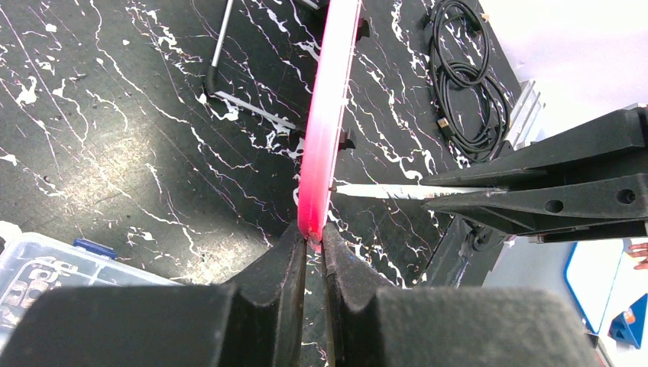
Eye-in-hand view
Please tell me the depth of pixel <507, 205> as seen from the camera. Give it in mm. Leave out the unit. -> 208
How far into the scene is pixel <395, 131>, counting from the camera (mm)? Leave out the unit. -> 441
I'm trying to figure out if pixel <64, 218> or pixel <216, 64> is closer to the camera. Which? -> pixel <64, 218>
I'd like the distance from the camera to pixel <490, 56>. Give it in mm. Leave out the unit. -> 605
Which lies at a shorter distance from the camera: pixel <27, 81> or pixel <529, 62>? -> pixel <27, 81>
